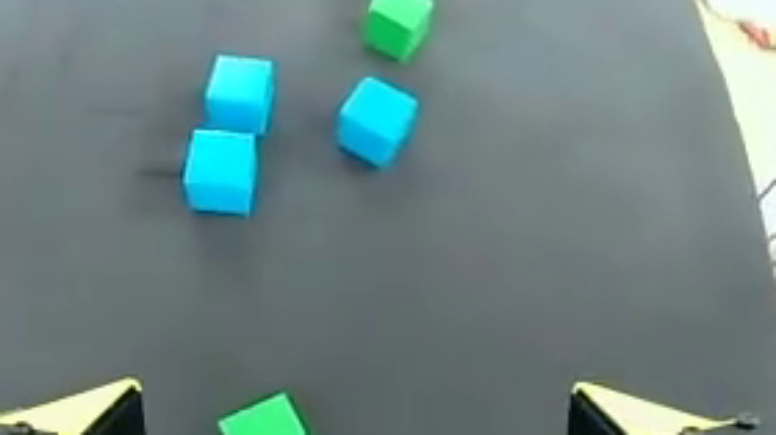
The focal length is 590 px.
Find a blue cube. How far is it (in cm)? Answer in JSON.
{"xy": [378, 112], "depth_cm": 29.8}
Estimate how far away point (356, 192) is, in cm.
30.7
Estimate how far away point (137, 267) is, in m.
0.273
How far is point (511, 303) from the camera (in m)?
0.285
